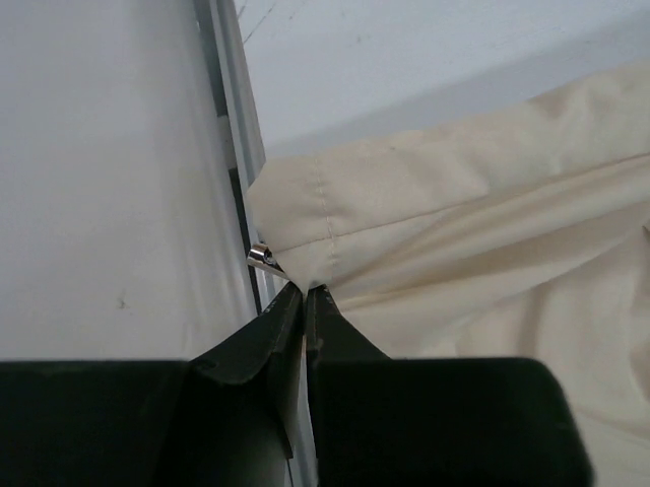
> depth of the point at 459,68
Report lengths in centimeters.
about 38.3 cm
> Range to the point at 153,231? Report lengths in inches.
about 15.2 in
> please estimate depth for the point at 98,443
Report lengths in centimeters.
about 2.9 cm
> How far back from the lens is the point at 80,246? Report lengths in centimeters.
about 34.5 cm
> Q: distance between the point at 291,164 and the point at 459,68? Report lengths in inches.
about 12.5 in
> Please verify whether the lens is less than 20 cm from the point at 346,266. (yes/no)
yes
